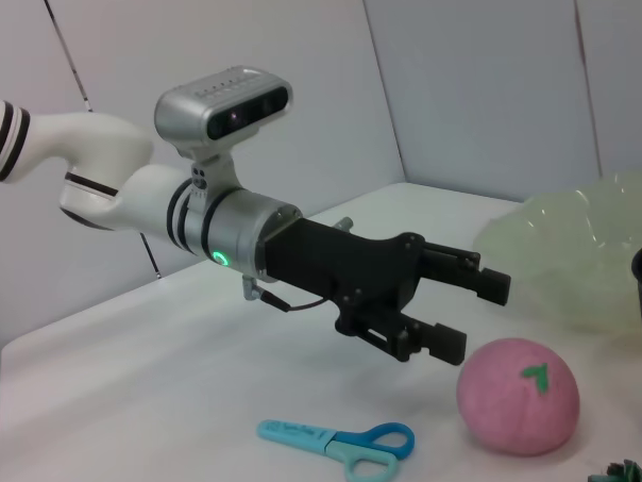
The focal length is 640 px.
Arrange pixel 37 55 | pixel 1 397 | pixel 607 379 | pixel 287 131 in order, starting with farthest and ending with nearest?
1. pixel 287 131
2. pixel 37 55
3. pixel 1 397
4. pixel 607 379

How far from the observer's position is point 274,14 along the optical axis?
2.893 ft

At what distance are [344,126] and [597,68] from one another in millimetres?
428

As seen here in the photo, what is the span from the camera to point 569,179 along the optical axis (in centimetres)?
68.6

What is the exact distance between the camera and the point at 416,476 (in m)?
0.377

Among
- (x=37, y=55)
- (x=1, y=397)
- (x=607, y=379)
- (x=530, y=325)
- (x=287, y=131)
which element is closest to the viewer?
(x=607, y=379)

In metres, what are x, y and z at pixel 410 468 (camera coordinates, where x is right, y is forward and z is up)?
(0.054, 0.385, -0.136)

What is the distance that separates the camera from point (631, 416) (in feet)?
1.228

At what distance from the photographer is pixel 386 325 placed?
0.374 m

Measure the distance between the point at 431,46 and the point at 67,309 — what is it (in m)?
0.574

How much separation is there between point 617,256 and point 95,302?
2.070ft

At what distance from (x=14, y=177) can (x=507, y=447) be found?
39.7cm

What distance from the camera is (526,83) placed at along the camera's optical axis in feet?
2.261

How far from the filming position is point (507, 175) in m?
0.784

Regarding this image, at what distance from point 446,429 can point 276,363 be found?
19.0 cm

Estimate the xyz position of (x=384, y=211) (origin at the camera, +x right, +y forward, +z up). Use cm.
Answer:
(8.8, 89.3, 4.1)

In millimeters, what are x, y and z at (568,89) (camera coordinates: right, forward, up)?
(244, 639, 149)

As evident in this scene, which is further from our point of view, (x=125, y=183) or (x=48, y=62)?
(x=48, y=62)

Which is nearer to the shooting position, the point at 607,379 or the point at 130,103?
the point at 607,379

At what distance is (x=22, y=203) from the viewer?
2.628ft

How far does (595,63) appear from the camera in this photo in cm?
59.5

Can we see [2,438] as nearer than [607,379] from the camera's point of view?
No

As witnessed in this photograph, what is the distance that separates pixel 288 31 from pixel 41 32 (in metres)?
0.313
